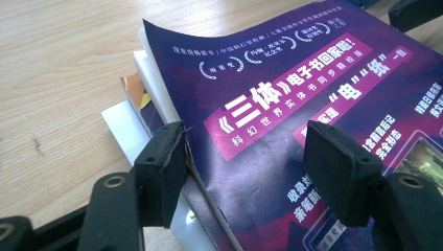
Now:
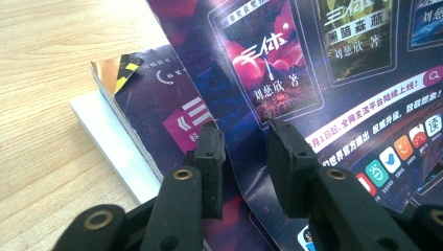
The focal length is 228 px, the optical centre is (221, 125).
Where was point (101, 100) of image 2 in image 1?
[129, 109]
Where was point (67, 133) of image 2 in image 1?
[100, 141]
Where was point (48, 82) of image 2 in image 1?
[85, 91]
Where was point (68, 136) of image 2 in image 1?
[100, 144]
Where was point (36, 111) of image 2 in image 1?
[73, 120]
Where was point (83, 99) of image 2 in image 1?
[112, 108]
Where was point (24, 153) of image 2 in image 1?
[63, 161]
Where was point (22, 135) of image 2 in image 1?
[61, 144]
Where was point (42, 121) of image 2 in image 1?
[78, 130]
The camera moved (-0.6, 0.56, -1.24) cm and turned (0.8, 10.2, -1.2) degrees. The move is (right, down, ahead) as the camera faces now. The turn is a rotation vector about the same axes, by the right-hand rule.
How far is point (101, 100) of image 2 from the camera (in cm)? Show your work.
In image 1: (129, 109)
Lens distortion: small
With the camera's turn undone = (129, 109) rotated by (-0.8, -10.2, 1.2) degrees = (78, 108)
Shift in x = 78 - 101 = -23 px
Pixels from centre = 78 - 221 = -143 px
Depth = (focal length × move right - pixels from centre × move ahead) / shift = (228 × (-0.6) - (-143) × (-1.24)) / (-23) = (-136.8 - 177.32) / (-23) = -314.12 / (-23) = 13.7 cm
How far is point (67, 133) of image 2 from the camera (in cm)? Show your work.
In image 1: (100, 141)
Lens distortion: small
With the camera's turn undone = (100, 141) rotated by (-0.8, -10.2, 1.2) degrees = (41, 143)
Shift in x = 41 - 67 = -26 px
Pixels from centre = 41 - 221 = -180 px
Depth = (focal length × move right - pixels from centre × move ahead) / shift = (228 × (-0.6) - (-180) × (-1.24)) / (-26) = (-136.8 - 223.2) / (-26) = -360 / (-26) = 13.8 cm
